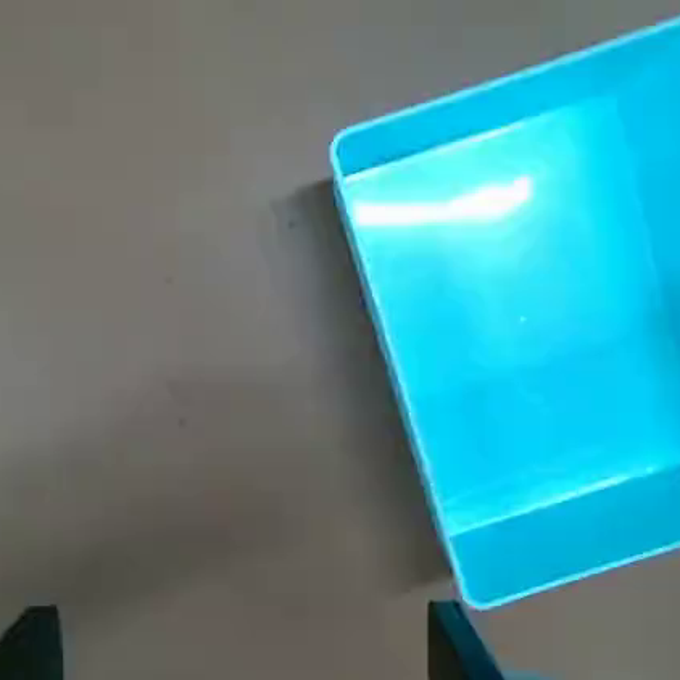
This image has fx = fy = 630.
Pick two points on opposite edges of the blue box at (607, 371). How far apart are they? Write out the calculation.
Real size ≈ 32.3 cm
Endpoints: (515, 75), (664, 552)
Size in pixels = √((664 - 515)² + (552 - 75)²) = 500 px
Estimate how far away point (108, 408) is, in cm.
49.1
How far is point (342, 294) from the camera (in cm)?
48.1
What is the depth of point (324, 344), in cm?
48.5
